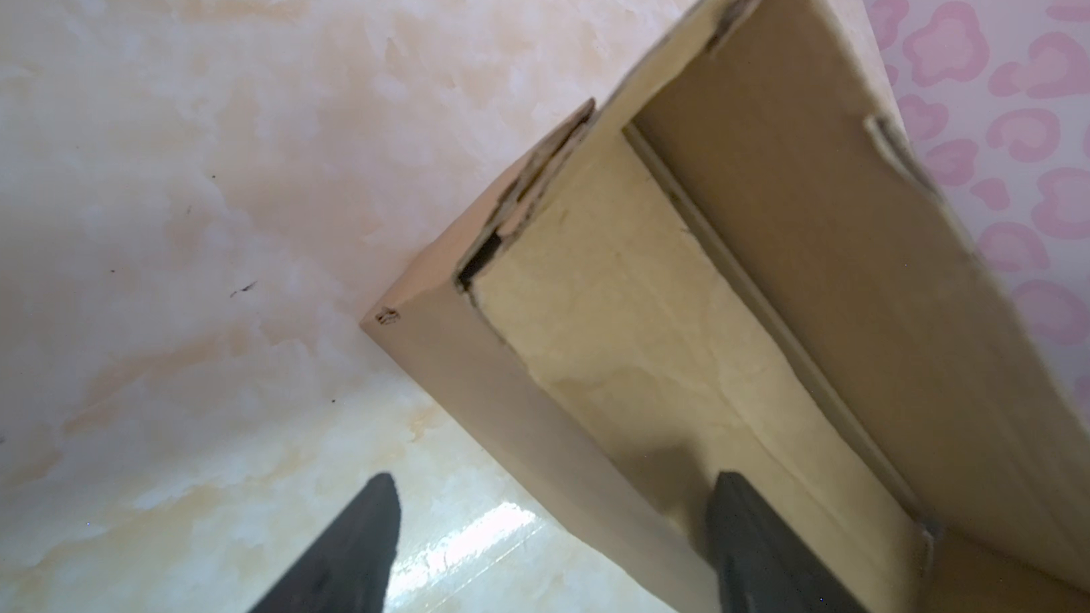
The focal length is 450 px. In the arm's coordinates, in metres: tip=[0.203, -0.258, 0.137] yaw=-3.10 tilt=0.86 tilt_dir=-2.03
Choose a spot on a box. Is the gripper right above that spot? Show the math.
Box: at (709, 291)
Going straight down, the gripper lands at: (404, 434)
Error right in the image ≈ 0.033 m
Error up in the image ≈ 0.042 m
Image right, in the arm's axes = (cos(yaw), sin(yaw)) = (cos(-3.10), sin(-3.10)) = (-0.999, -0.042)
Image up, in the arm's axes = (-sin(yaw), cos(yaw)) = (0.042, -0.999)
Move = error right · image right + error up · image up = 0.033 · (-0.999, -0.042) + 0.042 · (0.042, -0.999) = (-0.031, -0.043) m
New position = tip + move = (0.203, -0.258) + (-0.031, -0.043) = (0.172, -0.301) m
Distance to move = √((-0.031)² + (-0.043)²) = 0.053 m
Lined up (within 0.02 m)? 0.053 ≥ 0.02, so no
